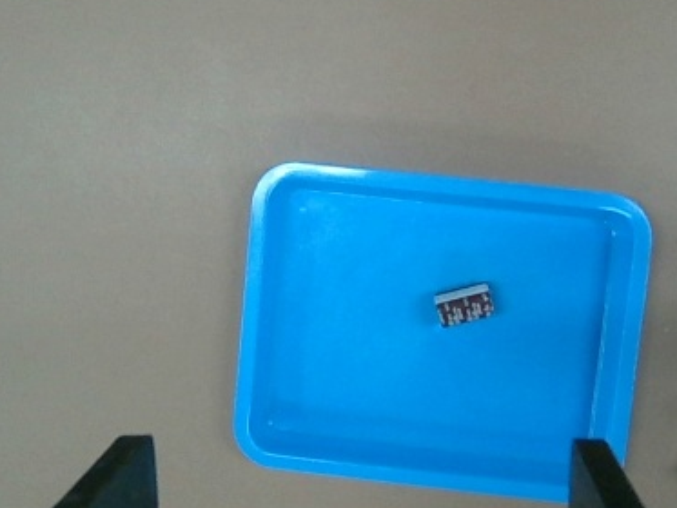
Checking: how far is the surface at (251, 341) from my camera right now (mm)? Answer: It's 610 millimeters away.
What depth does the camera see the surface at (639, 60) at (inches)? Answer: 22.5 inches.
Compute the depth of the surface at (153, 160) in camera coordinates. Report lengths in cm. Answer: The surface at (153, 160) sits about 63.4 centimeters away.
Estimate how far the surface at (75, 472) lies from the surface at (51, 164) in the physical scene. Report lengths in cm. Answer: It comes to 28.1 centimeters.
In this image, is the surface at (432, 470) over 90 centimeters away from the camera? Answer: no
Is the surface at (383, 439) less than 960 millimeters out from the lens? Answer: yes
